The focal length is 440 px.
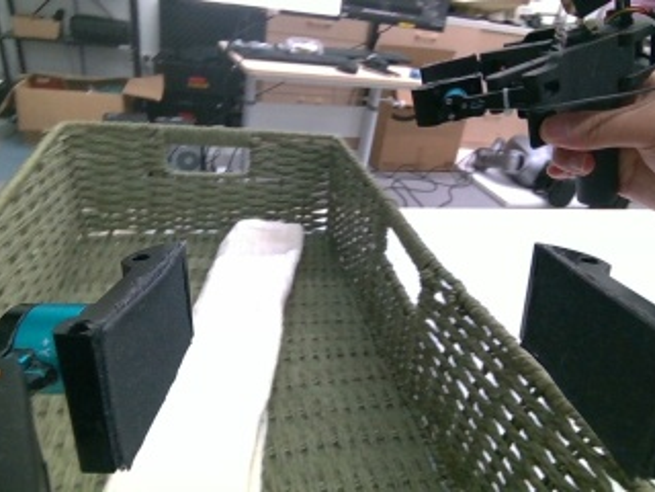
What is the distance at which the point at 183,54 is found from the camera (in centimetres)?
264.3

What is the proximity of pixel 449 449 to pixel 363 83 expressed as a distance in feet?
4.901

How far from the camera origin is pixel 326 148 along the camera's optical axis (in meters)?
0.451

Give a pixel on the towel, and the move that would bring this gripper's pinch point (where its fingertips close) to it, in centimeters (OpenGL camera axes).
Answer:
(238, 329), offset (-7.3, -5.5, -21.4)

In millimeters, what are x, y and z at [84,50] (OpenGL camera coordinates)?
(-1588, 1280, -2818)

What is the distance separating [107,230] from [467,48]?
275.2 centimetres

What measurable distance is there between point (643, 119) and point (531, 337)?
0.203 metres

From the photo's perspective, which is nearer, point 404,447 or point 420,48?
point 404,447

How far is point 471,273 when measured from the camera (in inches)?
19.57

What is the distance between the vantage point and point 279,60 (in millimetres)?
1610

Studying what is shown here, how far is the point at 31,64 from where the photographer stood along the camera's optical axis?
9.126 feet

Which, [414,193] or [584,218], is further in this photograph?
[414,193]

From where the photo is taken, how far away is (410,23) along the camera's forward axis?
1.908 metres

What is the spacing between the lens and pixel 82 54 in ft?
9.267

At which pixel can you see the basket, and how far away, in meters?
(361, 247), 0.389 meters

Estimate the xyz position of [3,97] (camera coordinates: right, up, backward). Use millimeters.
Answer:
(-1947, 891, -2564)

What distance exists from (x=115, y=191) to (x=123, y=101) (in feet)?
7.239

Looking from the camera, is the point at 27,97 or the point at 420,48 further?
the point at 420,48

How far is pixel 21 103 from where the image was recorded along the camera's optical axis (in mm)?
2193
